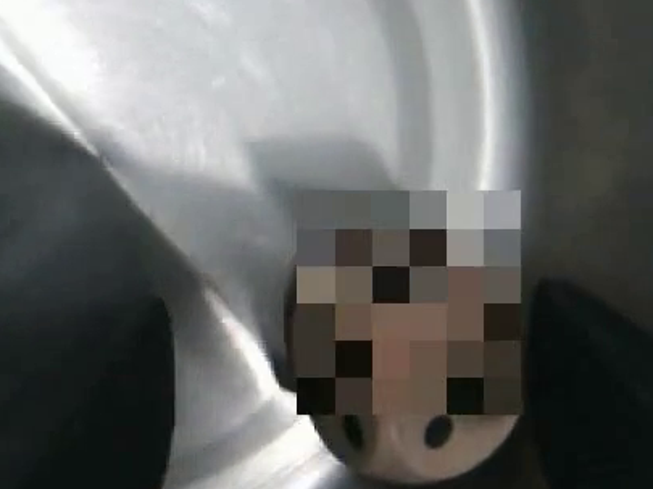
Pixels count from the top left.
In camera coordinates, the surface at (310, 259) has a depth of 136 millimetres.
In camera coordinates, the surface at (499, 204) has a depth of 144 millimetres.
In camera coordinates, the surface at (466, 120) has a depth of 141 millimetres.
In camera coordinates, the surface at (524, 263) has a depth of 142 millimetres.
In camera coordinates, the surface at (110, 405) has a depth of 95 millimetres.
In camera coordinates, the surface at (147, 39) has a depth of 118 millimetres.
